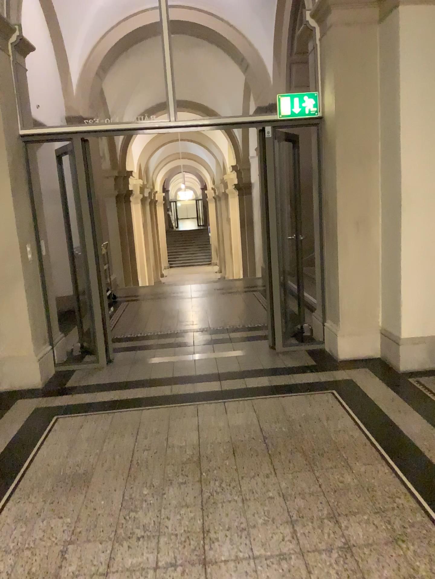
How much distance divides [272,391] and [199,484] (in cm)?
133

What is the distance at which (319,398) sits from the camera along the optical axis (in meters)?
3.54

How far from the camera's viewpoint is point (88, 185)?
4.43 meters

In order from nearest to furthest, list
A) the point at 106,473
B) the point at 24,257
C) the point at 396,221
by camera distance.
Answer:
the point at 106,473 → the point at 396,221 → the point at 24,257

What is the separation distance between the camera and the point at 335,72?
395 centimetres

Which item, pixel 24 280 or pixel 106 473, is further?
pixel 24 280

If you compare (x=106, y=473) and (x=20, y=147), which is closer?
(x=106, y=473)

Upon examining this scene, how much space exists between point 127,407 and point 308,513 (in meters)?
1.77

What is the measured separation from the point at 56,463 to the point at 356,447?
176 centimetres

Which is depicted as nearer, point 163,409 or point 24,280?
point 163,409

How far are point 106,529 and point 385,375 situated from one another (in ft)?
8.30

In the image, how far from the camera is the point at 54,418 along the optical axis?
3.49 meters

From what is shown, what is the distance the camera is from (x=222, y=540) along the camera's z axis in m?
2.10

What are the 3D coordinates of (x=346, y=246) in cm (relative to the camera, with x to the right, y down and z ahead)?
(114, -37, 427)

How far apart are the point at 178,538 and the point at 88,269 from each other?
286 centimetres

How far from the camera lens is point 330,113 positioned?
401 centimetres

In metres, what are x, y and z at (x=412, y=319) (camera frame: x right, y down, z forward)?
(1.54, 0.25, 3.82)

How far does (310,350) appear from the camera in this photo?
4648mm

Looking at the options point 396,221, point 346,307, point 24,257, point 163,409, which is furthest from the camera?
point 346,307

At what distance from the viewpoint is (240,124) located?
174 inches

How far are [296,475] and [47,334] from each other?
3075mm

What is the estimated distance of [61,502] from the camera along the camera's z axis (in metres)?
2.46

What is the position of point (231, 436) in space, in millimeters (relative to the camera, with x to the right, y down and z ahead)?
(80, 940, 3039)
